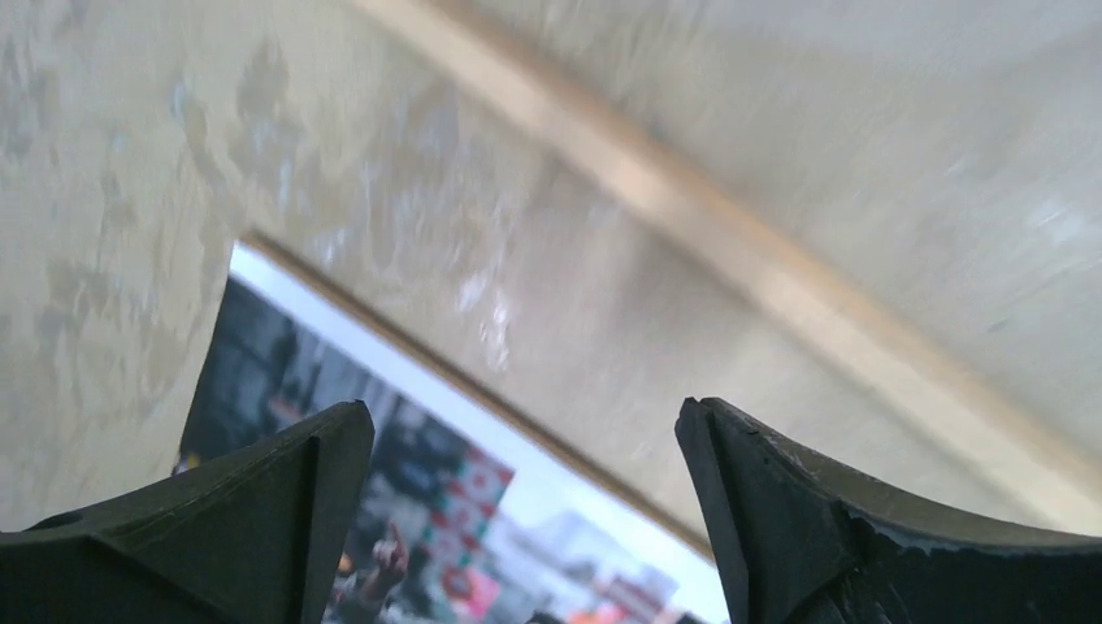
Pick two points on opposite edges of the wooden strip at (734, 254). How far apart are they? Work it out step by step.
Real span: about 2.2 cm
Edges: (720, 275), (759, 221)
Span in pixels = sqrt((759 - 720)^2 + (275 - 221)^2) = 67 px
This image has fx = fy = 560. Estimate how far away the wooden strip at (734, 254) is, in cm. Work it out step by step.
Depth = focal length * real span / span in pixels = 560 * 2.2 / 67 = 18.4 cm
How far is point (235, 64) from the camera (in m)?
0.241
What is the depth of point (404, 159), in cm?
22.6
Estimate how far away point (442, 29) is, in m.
0.209
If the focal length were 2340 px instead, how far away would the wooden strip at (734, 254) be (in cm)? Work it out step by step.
Depth = focal length * real span / span in pixels = 2340 * 2.2 / 67 = 76.8 cm
